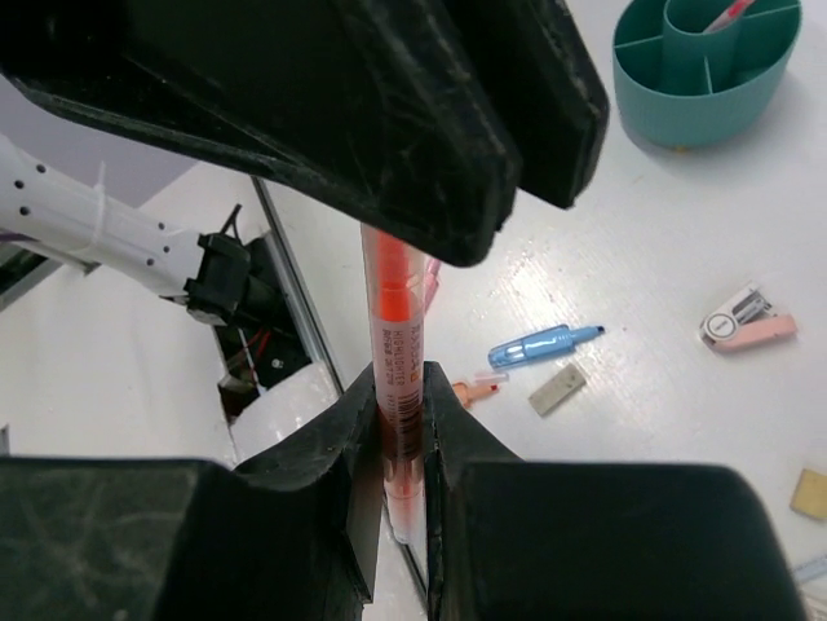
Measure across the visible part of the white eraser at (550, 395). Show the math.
True span ≈ 5.6 cm
Edges: (534, 409), (580, 371)
Span in the image = √((580 - 534)² + (409 - 371)²) = 60 px
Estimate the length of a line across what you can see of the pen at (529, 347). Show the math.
True span ≈ 11.3 cm
Edges: (489, 358), (603, 329)
Span in the image = √((603 - 489)² + (358 - 329)²) = 118 px
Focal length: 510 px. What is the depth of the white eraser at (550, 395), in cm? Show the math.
Distance = focal length · true span / span in the image = 510 · 5.6 / 60 = 47.6 cm
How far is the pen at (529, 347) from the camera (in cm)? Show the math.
Distance = focal length · true span / span in the image = 510 · 11.3 / 118 = 48.8 cm
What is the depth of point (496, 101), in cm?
6.0
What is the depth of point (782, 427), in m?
0.411
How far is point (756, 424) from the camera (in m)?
0.418
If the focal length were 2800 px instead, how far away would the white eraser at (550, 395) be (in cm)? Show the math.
Distance = focal length · true span / span in the image = 2800 · 5.6 / 60 = 261.3 cm
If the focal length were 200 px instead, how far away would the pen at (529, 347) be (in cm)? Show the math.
Distance = focal length · true span / span in the image = 200 · 11.3 / 118 = 19.2 cm
